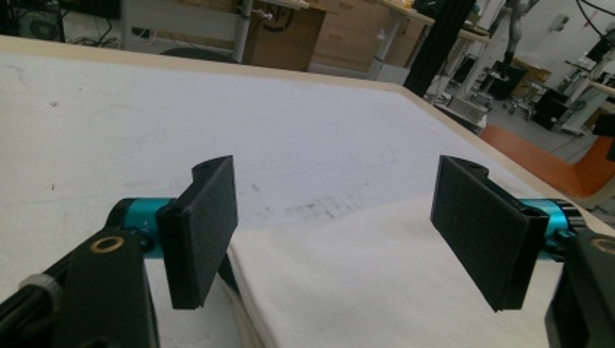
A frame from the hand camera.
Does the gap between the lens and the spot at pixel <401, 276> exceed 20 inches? Nope
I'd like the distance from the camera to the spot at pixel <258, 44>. 87.4 inches
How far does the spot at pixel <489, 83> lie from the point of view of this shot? 150.7 inches
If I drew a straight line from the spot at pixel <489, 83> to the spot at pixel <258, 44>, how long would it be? 119.6 inches
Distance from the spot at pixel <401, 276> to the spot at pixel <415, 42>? 134.5 inches
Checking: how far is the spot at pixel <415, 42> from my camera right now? 124.7 inches
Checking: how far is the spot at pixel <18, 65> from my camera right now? 10.9 inches
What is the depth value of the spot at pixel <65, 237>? 6.6 inches
